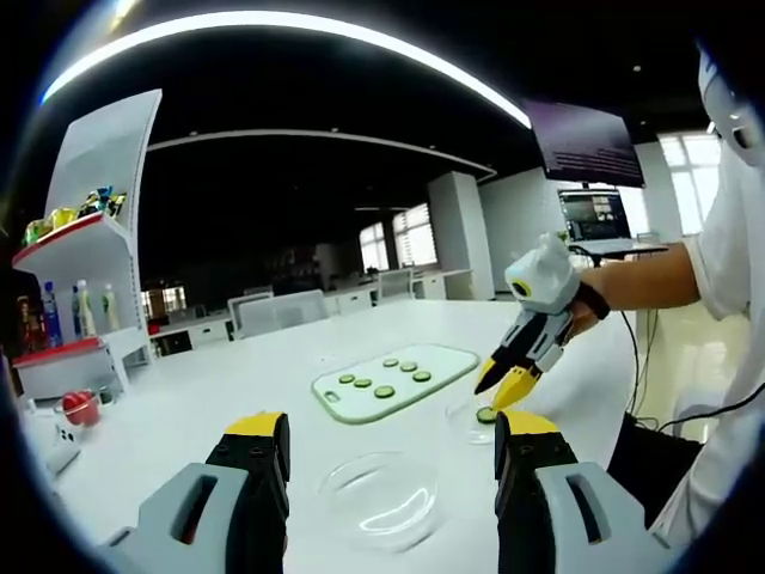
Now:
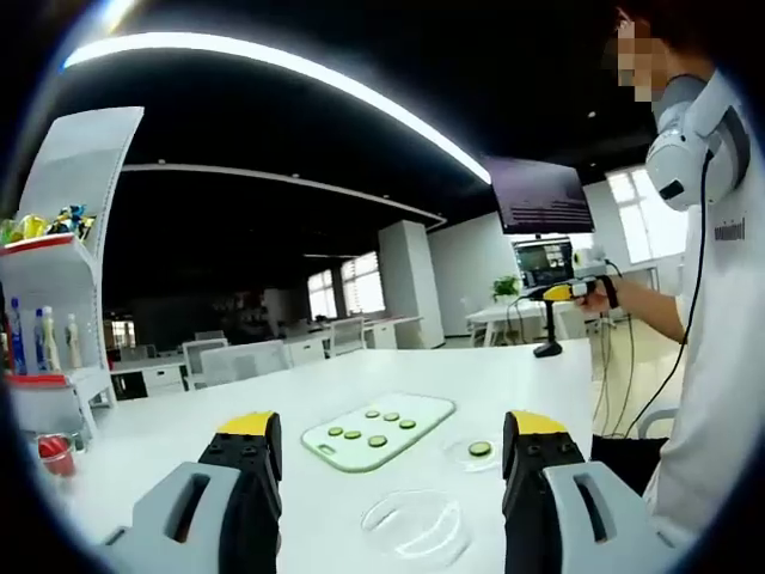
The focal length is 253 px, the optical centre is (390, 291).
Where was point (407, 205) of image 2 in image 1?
[454, 156]
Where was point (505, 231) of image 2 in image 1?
[548, 176]
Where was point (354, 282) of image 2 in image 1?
[406, 235]
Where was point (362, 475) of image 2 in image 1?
[358, 427]
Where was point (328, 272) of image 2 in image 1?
[379, 225]
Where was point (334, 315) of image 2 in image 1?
[385, 267]
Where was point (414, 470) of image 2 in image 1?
[410, 429]
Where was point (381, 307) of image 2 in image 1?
[433, 260]
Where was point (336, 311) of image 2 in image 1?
[388, 263]
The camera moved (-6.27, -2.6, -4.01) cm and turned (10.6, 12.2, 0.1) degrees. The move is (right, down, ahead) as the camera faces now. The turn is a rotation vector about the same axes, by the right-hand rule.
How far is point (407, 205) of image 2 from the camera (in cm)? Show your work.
In image 1: (454, 156)
Lens distortion: too large to triangulate
Depth ≈ 413.1 cm
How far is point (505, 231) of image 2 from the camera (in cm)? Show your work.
In image 1: (548, 176)
Lens distortion: too large to triangulate
Depth ≈ 85.9 cm
